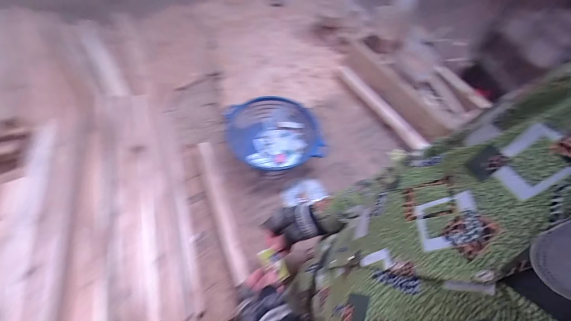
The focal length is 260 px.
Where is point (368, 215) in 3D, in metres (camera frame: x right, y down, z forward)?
(0.100, 0.067, 0.315)

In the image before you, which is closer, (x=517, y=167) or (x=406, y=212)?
(x=517, y=167)

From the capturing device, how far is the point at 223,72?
95.2 cm

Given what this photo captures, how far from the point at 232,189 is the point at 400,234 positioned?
1.683ft

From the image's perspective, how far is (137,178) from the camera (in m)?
0.575

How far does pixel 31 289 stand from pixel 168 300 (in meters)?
0.219

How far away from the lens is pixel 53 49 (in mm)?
920

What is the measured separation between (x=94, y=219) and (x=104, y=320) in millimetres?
180

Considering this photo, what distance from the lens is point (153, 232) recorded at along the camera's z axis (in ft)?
1.737

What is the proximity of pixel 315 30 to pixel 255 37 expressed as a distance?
0.261 m

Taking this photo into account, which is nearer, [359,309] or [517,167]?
[517,167]

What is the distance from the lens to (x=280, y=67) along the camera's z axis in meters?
1.007

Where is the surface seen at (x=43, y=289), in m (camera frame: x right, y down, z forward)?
(-0.407, 0.216, 0.436)

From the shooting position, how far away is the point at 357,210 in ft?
1.480

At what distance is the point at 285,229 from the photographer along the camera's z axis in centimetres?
48.3

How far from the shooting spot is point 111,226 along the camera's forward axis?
1.659ft

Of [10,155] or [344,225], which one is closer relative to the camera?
[344,225]

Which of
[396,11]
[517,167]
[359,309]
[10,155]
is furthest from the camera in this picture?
[396,11]

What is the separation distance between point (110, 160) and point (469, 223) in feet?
2.161

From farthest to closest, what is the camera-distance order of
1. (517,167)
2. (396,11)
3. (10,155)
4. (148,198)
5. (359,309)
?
(396,11) → (10,155) → (148,198) → (359,309) → (517,167)

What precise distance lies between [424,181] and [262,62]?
0.869 metres

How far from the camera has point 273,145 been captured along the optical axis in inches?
30.71

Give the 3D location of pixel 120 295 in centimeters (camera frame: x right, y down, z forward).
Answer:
(-29.3, 24.0, 46.0)
